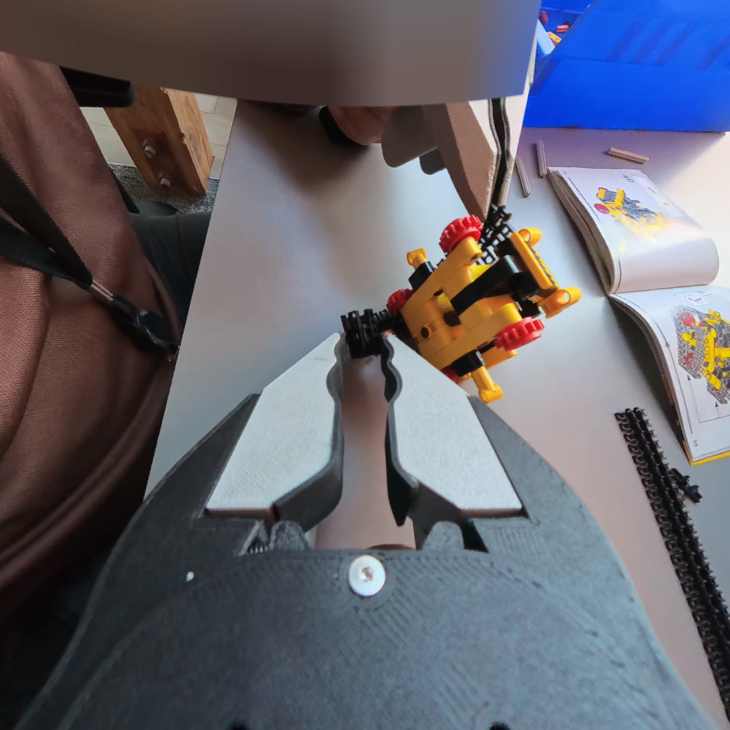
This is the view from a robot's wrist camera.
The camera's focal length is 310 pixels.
Find the distance between point 41,450 and the camera. Use centimetres. No need to be exact. 16
If you measured straight from point 41,450 to point 613,27 with a ruler, what would you get (centimetres)? No need to be exact. 43
How far is point 613,27 from me, looking through this camera (centimetres)? No need to be exact. 20
what depth is point 555,433 at
Use centimetres. No need to be exact. 18
Point 687,99 is how far from the camera (centimetres)? No need to be exact. 27
